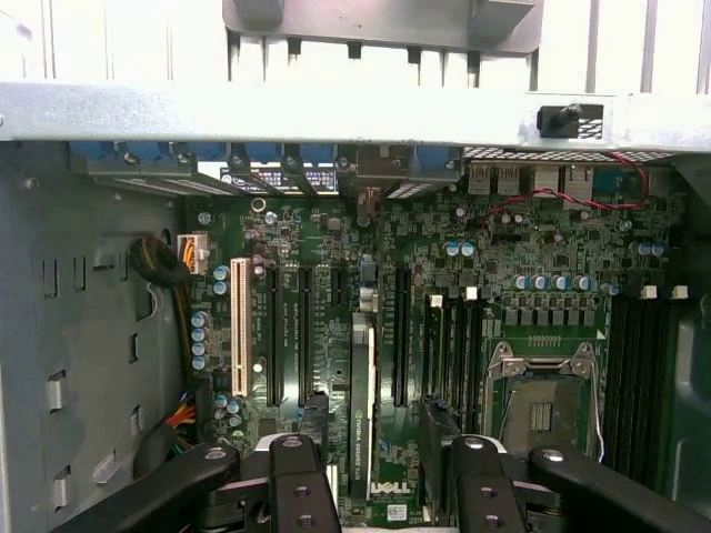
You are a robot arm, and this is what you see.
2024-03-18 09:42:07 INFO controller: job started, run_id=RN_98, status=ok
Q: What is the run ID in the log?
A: The run ID is RN_98.
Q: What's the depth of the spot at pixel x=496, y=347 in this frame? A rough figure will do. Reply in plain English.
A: From where the picture was taken, the spot at pixel x=496, y=347 is about 0.29 metres away.
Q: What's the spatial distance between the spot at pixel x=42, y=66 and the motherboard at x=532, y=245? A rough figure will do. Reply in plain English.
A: The Euclidean distance from the spot at pixel x=42, y=66 to the motherboard at x=532, y=245 measures 0.34 metres.
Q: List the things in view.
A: A metal computer case, a green circuit board, expansion slots, a CPU socket, capacitors, coloured wires and a black gripper are in view.
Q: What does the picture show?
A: A black robotic gripper reaches into an open computer case with a green Dell circuit board inside.
